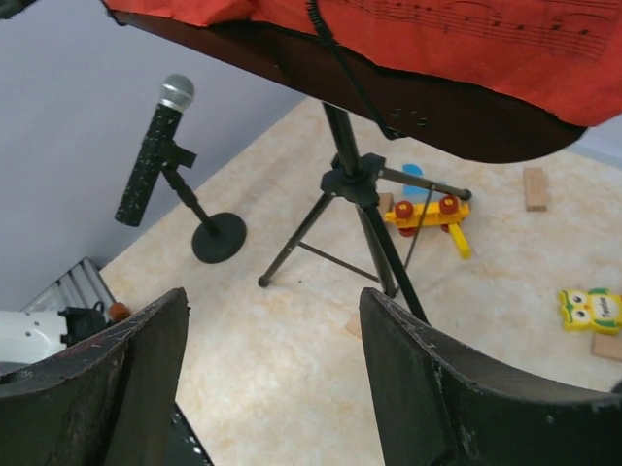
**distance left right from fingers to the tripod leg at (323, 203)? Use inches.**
Right by 1.8 inches

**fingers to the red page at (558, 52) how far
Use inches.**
Roughly 4.9 inches

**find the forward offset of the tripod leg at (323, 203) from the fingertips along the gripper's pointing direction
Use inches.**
Roughly 9.7 inches

